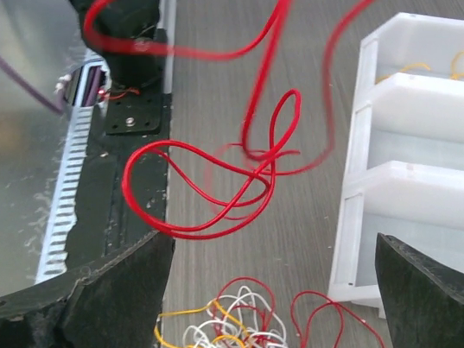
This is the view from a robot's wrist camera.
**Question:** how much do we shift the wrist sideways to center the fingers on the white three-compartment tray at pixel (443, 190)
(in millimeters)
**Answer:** 154 millimetres to the right

